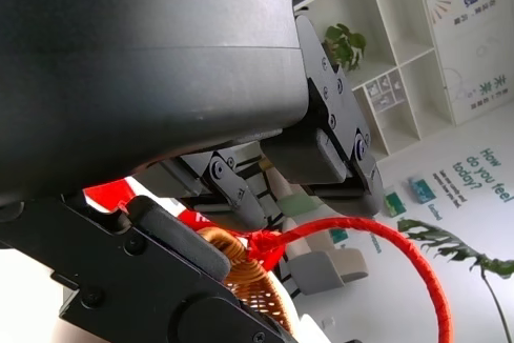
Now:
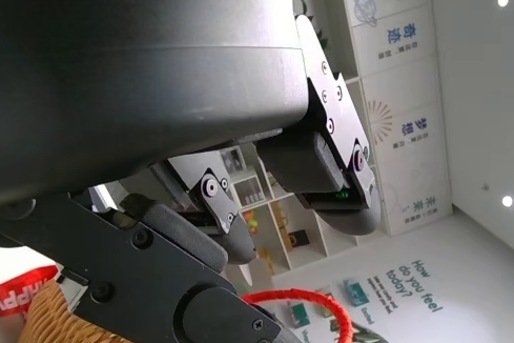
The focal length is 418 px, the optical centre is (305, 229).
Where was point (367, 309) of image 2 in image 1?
[434, 206]
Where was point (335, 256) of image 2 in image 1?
[397, 153]
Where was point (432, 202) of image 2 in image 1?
[502, 82]
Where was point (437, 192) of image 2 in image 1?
[508, 69]
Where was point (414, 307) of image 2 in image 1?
[485, 199]
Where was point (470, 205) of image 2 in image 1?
out of view
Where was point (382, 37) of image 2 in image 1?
out of view
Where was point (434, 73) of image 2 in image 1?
out of view
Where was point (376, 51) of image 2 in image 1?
out of view
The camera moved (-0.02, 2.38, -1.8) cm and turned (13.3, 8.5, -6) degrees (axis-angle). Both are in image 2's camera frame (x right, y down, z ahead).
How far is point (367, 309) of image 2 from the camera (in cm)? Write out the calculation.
In image 1: (434, 206)
Lens distortion: small
With the camera's turn undone = (434, 206) rotated by (-13.3, -8.5, 6) degrees = (367, 313)
Parallax in y = 313 - 309 = 4 px, too small to triangulate
Depth ≈ 359.9 cm
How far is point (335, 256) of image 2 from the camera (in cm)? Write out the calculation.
In image 1: (397, 153)
Lens distortion: small
With the camera's turn undone = (397, 153) rotated by (-13.3, -8.5, 6) degrees = (335, 258)
Parallax in y = 258 - 256 = 2 px, too small to triangulate
Depth ≈ 432.5 cm
